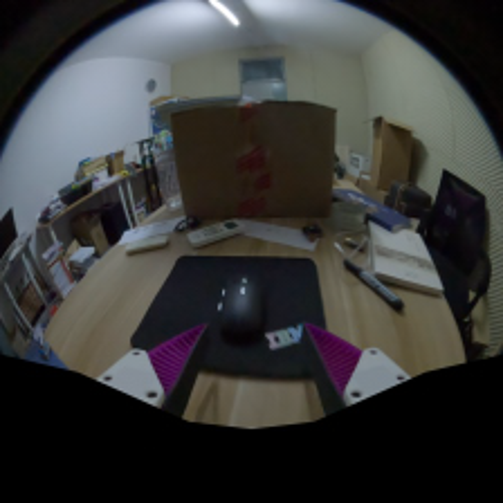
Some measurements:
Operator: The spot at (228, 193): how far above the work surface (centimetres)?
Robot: 7
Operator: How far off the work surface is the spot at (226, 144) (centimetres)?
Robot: 21
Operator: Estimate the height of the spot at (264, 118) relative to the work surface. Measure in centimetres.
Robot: 27
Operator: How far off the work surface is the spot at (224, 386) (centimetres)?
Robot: 0
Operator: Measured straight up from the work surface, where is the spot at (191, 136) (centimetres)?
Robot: 24
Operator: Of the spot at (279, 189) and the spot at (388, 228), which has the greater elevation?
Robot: spot at (279, 189)
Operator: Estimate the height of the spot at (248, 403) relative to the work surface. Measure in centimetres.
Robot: 0
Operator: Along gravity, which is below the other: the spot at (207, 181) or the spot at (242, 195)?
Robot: spot at (242, 195)
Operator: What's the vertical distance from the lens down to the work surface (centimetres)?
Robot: 22
